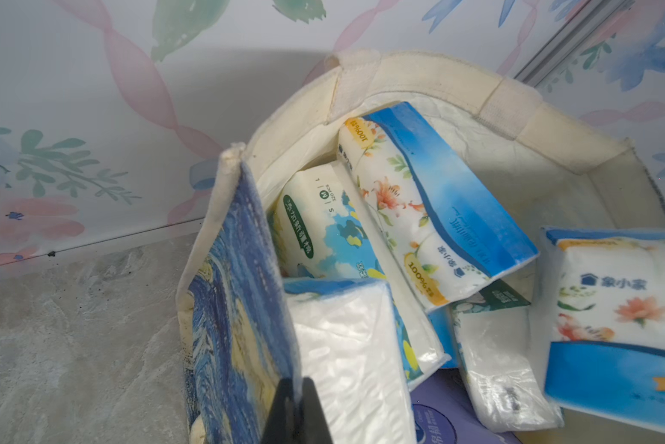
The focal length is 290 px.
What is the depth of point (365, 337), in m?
0.116
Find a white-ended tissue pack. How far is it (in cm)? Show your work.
Location: (455, 240)
Endpoints: (381, 109), (484, 286)
Apparent size = √((484 - 381)² + (286 - 109)²) = 205 px
Physical size ≈ 13.0 cm
Depth = focal length × physical size / apparent size = 290 × 13.0 / 205 = 18.4 cm
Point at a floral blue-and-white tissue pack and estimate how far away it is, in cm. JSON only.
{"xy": [623, 295], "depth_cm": 14.5}
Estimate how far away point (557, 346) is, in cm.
16.2
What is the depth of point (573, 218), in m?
0.240
